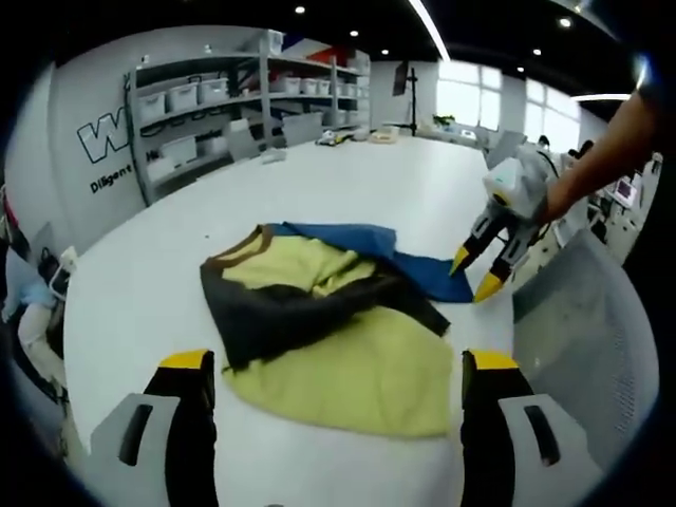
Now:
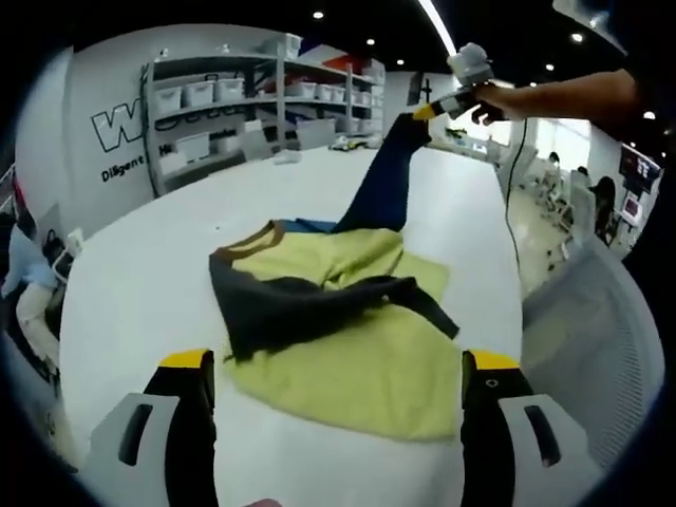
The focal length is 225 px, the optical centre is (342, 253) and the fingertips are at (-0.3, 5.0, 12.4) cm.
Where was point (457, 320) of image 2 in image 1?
[447, 318]
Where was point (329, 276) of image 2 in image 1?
[317, 281]
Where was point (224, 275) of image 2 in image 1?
[215, 285]
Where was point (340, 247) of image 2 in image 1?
[327, 250]
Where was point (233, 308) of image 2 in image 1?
[226, 319]
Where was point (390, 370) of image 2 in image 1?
[381, 372]
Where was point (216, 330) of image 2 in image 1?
[211, 341]
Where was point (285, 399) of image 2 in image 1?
[282, 406]
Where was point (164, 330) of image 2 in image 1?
[162, 343]
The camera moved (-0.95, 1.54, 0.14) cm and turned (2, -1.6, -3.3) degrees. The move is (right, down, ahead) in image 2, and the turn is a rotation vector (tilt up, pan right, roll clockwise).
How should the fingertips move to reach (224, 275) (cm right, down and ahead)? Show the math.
In image 1: (215, 285)
Lens distortion: too large to triangulate
Estimated depth ≈ 29.4 cm
Right of the camera ≈ -17.2 cm
Down from the camera ≈ 3.2 cm
From the fingertips = (right, down, depth) - fingertips = (-17.2, 3.2, 29.4) - (-0.3, 5.0, 12.4) = (-16.9, -1.8, 17.0) cm
Is that point where the fingertips would close? no
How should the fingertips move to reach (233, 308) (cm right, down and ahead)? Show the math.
In image 1: (226, 319)
Lens distortion: too large to triangulate
Estimated depth ≈ 23.1 cm
Right of the camera ≈ -12.5 cm
Down from the camera ≈ 6.4 cm
From the fingertips = (right, down, depth) - fingertips = (-12.5, 6.4, 23.1) - (-0.3, 5.0, 12.4) = (-12.2, 1.4, 10.7) cm
Is that point where the fingertips would close? no
